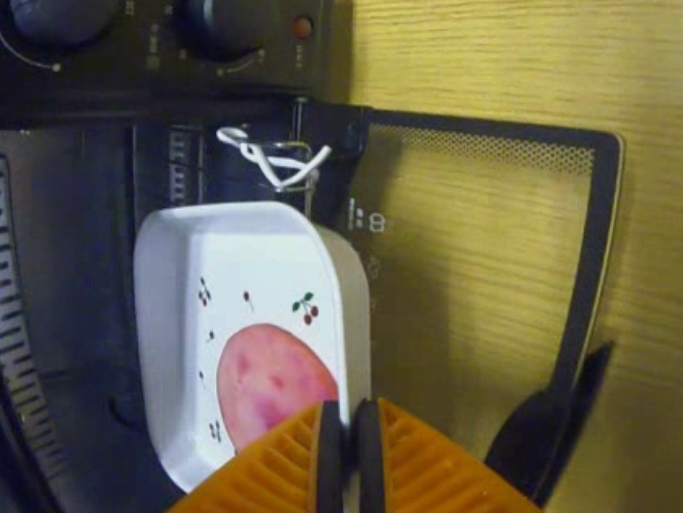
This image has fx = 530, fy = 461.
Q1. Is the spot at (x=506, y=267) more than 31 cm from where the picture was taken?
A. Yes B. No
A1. B.

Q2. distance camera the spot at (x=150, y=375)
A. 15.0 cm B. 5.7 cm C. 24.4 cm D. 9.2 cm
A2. C.

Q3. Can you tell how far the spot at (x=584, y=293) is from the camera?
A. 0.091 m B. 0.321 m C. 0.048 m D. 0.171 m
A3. D.

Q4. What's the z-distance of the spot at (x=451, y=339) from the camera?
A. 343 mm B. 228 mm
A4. B.

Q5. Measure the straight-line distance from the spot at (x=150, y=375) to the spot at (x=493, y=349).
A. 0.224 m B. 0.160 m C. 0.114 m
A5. B.

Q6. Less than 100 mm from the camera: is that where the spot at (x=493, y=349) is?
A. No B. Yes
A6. A.

